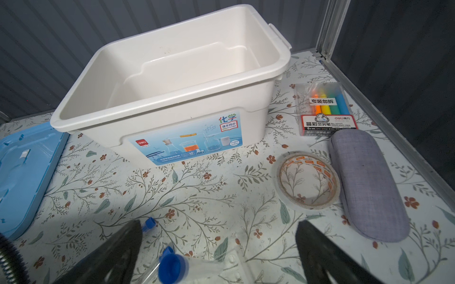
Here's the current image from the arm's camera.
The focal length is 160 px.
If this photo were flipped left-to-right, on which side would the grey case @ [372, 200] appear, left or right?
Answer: Left.
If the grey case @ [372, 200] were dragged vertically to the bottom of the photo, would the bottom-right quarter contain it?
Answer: Yes.
